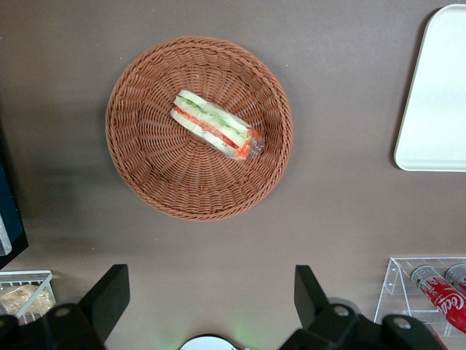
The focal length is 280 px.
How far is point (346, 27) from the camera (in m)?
0.439
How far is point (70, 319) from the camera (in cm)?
10.0
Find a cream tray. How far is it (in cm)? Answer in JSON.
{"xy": [437, 102], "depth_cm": 48.4}
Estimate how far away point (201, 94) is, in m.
0.457
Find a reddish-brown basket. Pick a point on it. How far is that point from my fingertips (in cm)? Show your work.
Where the fingertips would meet: pixel (214, 269), depth ≈ 16.3 cm
Reddish-brown basket: pixel (145, 153), depth ≈ 49.6 cm
Forward = object depth - fingertip depth = 49.6 - 16.3 = 33.3 cm
Right of the fingertips ≈ -14.4 cm
Down from the fingertips ≈ -9.7 cm
Total distance = sqrt(forward^2 + right^2 + down^2) = sqrt(33.3^2 + (-14.4)^2 + (-9.7)^2) = 37.6 cm
